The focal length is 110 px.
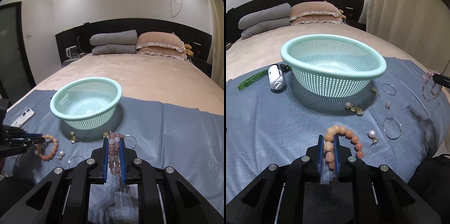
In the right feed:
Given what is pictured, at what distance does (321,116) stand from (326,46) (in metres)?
0.202

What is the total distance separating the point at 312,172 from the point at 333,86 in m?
0.116

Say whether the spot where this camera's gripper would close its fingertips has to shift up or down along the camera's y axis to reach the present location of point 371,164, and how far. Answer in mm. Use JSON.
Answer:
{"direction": "down", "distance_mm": 43}

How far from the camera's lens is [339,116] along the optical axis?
0.178 metres

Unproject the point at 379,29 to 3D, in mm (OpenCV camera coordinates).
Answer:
(661, -1217, 1130)

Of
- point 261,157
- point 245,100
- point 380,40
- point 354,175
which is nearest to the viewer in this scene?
point 354,175

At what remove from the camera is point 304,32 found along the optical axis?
1.700 feet

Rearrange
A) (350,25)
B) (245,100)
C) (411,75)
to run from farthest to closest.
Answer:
(350,25)
(411,75)
(245,100)

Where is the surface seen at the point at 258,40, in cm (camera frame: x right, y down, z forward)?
(-55.4, -52.7, 46.7)

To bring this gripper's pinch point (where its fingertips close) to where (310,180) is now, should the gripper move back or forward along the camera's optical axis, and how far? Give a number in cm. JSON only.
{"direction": "back", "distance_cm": 6.5}

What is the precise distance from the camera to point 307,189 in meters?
0.106

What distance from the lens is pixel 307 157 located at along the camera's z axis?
0.254ft

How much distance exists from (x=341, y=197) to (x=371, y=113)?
15.0 cm

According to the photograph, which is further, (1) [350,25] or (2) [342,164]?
(1) [350,25]

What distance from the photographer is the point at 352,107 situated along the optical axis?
0.631ft

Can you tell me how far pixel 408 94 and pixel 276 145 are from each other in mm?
343

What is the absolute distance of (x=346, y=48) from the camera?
25.1 cm

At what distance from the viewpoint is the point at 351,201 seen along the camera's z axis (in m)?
0.106

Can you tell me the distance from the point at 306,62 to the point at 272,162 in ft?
0.773

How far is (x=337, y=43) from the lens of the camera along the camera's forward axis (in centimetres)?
24.6

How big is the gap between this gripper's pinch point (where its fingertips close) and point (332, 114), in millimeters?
57

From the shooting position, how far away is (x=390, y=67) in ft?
1.096

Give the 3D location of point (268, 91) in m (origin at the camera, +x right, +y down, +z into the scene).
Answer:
(-0.148, -0.045, 0.189)

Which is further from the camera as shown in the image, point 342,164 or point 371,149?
point 371,149

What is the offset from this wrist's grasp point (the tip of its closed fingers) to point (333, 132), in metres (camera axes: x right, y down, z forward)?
(0.006, -0.007, 0.014)

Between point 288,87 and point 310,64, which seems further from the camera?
point 288,87

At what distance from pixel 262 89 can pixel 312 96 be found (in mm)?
120
